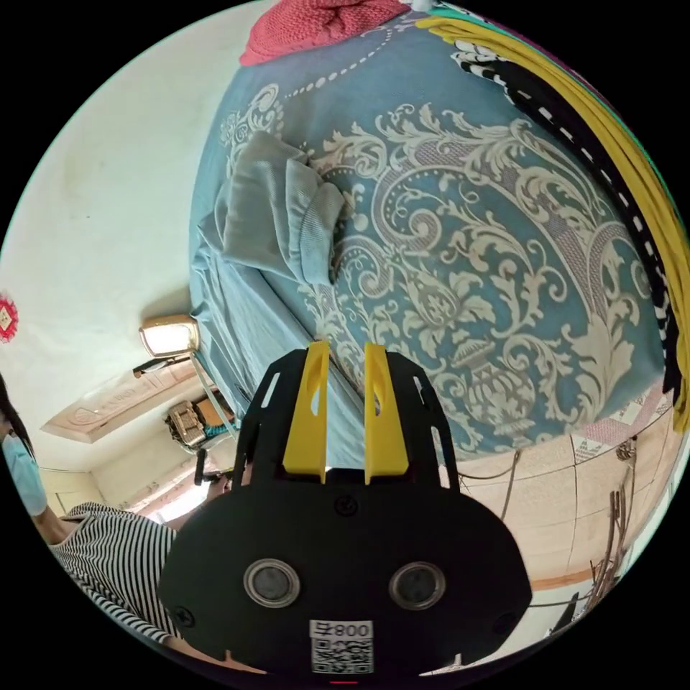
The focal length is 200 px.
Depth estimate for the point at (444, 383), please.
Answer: About 8.4 inches.
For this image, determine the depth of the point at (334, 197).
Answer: About 7.7 inches.
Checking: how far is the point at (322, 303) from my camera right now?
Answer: About 11.7 inches.
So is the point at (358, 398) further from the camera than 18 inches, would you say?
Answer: No.
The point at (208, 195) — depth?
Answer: About 16.4 inches.
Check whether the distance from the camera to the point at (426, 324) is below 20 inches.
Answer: Yes.
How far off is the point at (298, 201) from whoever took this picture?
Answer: About 7.4 inches.
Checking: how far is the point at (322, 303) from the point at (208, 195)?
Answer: About 22.8 inches.
